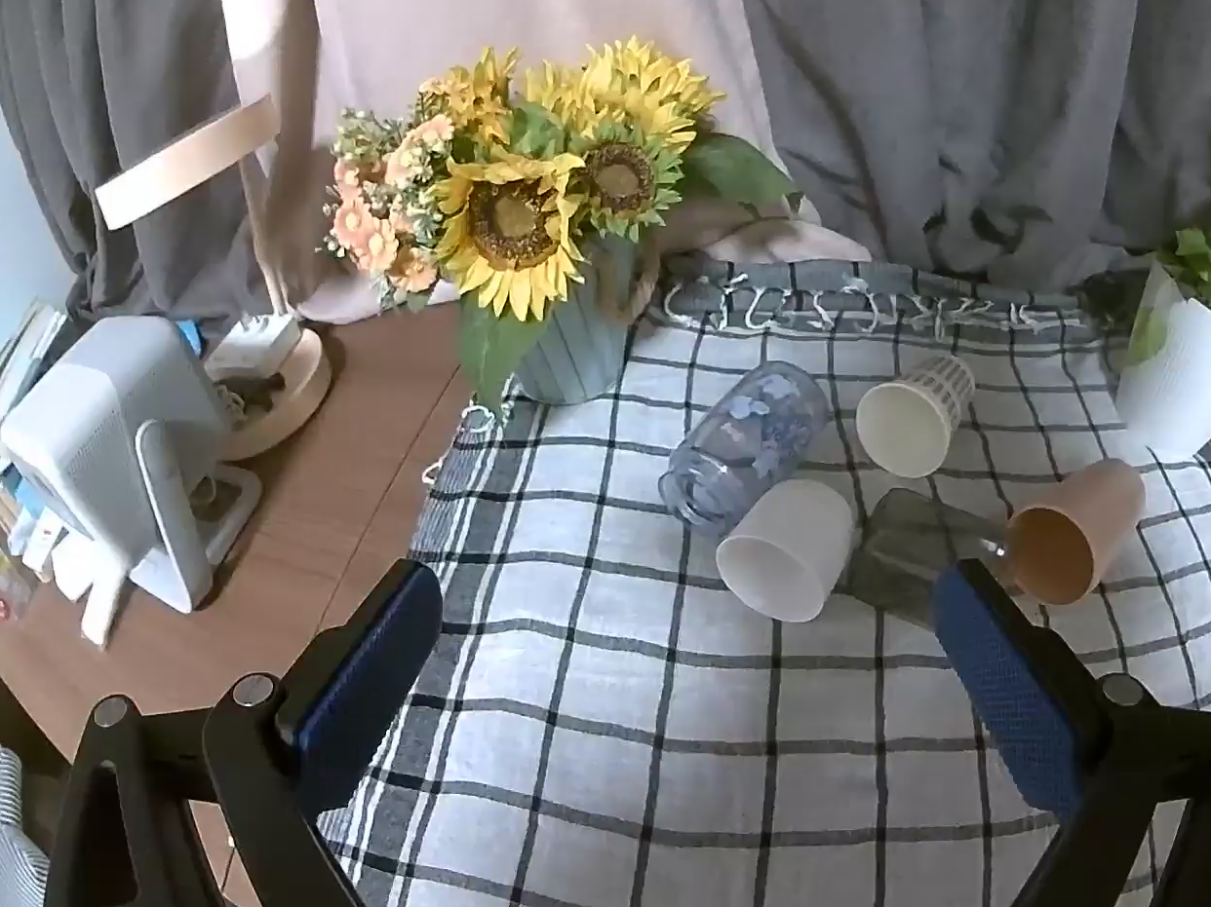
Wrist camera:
**Question:** Confirm or deny: the white cup seen at x=782, y=560 is wider than 8 centimetres.
**Answer:** no

**Question:** Checking: how far is the cloth seen at x=625, y=780 from my camera right now? (Unit: centimetres) No need to be exact. Write numbers in words.
**Answer:** twenty-six centimetres

**Question:** How far is the white cup seen at x=782, y=560 located from the cloth seen at x=625, y=780? (Unit: centimetres) No need to be exact. Write numbers in words.
**Answer:** fifteen centimetres

**Question:** What depth does the camera see the white cup seen at x=782, y=560 at? (Unit: centimetres) No need to be exact. Write numbers in words.
**Answer:** thirty-one centimetres

